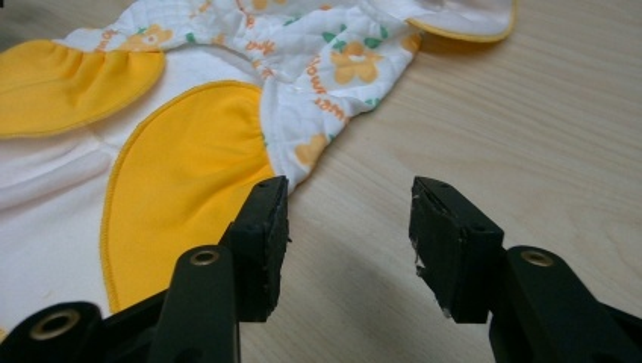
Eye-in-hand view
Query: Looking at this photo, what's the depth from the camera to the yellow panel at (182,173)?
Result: 152 mm
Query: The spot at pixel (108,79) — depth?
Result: 189 mm
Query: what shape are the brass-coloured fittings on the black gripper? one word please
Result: round
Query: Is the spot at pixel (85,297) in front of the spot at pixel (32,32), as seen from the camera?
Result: yep
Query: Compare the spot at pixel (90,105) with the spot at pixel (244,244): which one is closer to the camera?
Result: the spot at pixel (244,244)
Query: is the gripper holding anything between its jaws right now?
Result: no, there's nothing between the jaws.
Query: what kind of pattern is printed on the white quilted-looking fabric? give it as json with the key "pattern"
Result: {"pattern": "floral"}
